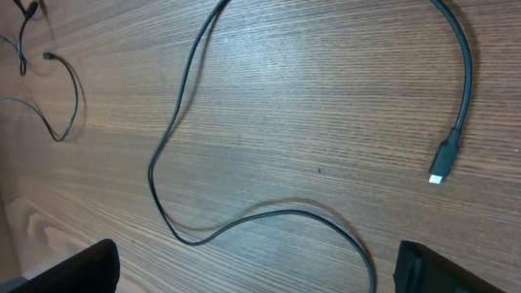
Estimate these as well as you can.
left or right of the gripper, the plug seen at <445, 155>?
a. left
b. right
b
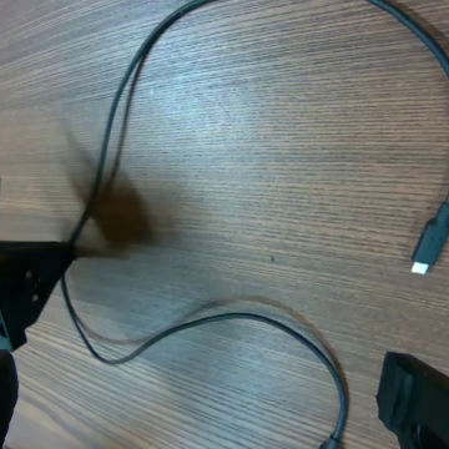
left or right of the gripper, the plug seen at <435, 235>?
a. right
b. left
a
